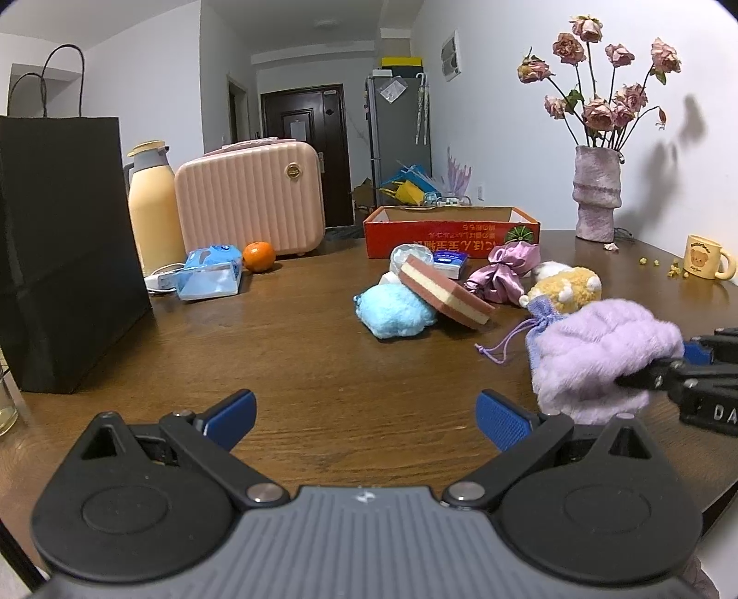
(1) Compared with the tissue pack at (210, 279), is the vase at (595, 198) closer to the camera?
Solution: no
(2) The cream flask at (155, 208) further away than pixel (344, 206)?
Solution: no
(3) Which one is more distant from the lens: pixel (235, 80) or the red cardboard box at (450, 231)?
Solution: pixel (235, 80)
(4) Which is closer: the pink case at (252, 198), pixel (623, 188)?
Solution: the pink case at (252, 198)
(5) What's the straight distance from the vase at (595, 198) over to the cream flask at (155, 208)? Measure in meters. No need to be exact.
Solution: 1.02 meters
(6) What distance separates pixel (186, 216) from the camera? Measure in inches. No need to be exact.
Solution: 25 inches
